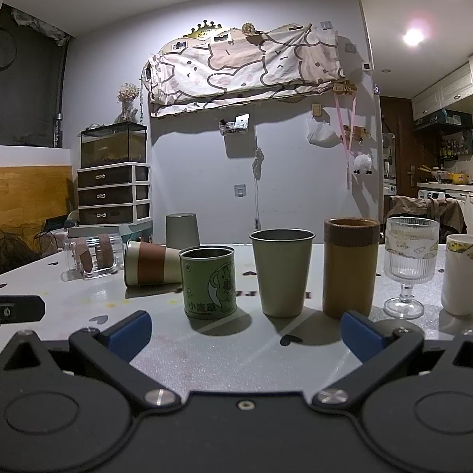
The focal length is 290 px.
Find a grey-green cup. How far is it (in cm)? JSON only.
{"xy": [208, 273], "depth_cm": 35.7}
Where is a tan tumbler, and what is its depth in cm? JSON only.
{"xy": [351, 248], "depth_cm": 32.8}
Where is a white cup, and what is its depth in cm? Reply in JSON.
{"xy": [467, 252], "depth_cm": 28.6}
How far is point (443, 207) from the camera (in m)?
1.186
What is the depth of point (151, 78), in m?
1.295
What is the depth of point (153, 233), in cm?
148.9
